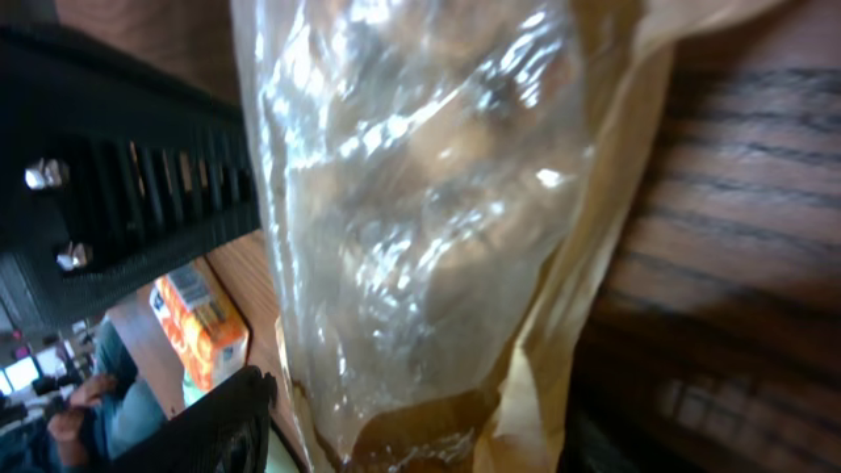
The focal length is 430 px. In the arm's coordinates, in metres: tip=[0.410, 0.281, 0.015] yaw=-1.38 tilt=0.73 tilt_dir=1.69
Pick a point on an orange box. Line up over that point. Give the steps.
Orange box: at (200, 317)
Going straight down, the gripper lands at: (425, 383)
Error right in the image ≈ -0.155 m
Error up in the image ≈ -0.052 m, ignoring height (the point only appears above the landing spot because of the viewpoint)
Image right, in the arm's axes = (cos(yaw), sin(yaw)) = (cos(-1.38), sin(-1.38)) = (0.190, -0.982)
Image up, in the arm's axes = (-sin(yaw), cos(yaw)) = (0.982, 0.190)
Move = error right · image right + error up · image up = -0.155 · (0.190, -0.982) + (-0.052) · (0.982, 0.190) = (-0.081, 0.142) m
Target = tip + move = (0.410, 0.281) + (-0.081, 0.142) = (0.329, 0.423) m
Distance to move = √((-0.081)² + 0.142²) = 0.163 m
Lined up before the move (within 0.02 m)? 0.163 ≥ 0.02, so no
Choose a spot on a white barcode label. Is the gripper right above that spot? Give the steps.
White barcode label: at (181, 281)
Going straight down, the gripper lands at: (425, 383)
Error right in the image ≈ -0.176 m
Error up in the image ≈ -0.039 m, ignoring height (the point only appears above the landing spot because of the viewpoint)
Image right, in the arm's axes = (cos(yaw), sin(yaw)) = (cos(-1.38), sin(-1.38)) = (0.190, -0.982)
Image up, in the arm's axes = (-sin(yaw), cos(yaw)) = (0.982, 0.190)
Move = error right · image right + error up · image up = -0.176 · (0.190, -0.982) + (-0.039) · (0.982, 0.190) = (-0.072, 0.165) m
Target = tip + move = (0.410, 0.281) + (-0.072, 0.165) = (0.338, 0.446) m
Distance to move = √((-0.072)² + 0.165²) = 0.180 m
Lined up (within 0.02 m)? 0.180 ≥ 0.02, so no
